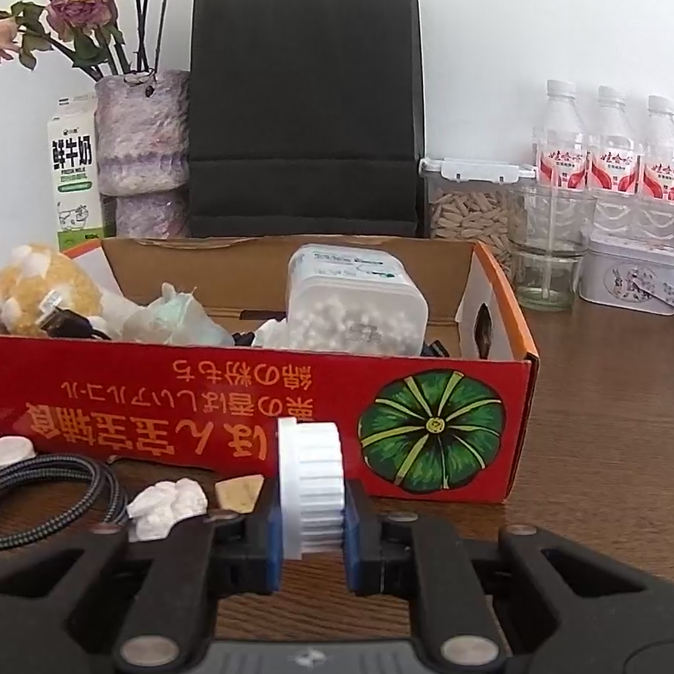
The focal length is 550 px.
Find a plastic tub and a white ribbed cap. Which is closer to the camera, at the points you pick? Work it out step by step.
Plastic tub: at (349, 298), depth ≈ 24.3 cm
White ribbed cap: at (309, 446), depth ≈ 12.2 cm
Depths: 12.2 < 24.3
Closer: white ribbed cap
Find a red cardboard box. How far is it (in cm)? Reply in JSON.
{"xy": [427, 427], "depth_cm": 21.4}
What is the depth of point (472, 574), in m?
0.074
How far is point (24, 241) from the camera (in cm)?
80.9
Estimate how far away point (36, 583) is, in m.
0.071
